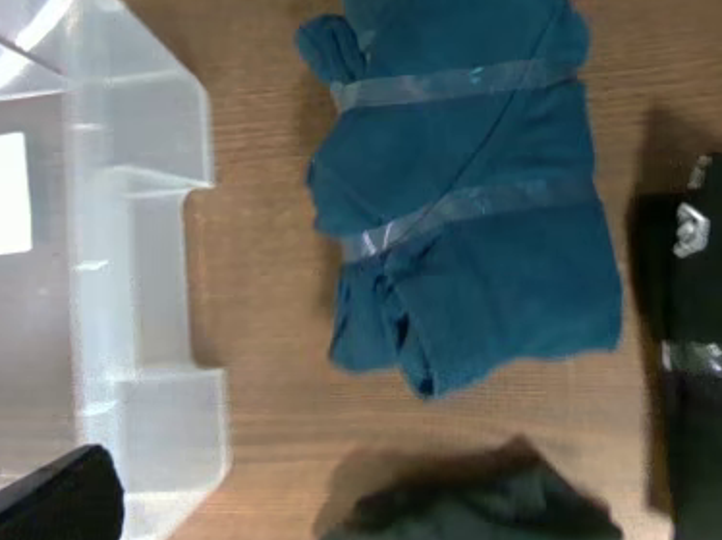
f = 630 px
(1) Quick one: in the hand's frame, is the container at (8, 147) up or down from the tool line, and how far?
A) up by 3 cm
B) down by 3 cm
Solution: B
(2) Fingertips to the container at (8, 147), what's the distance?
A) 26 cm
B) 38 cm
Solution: B
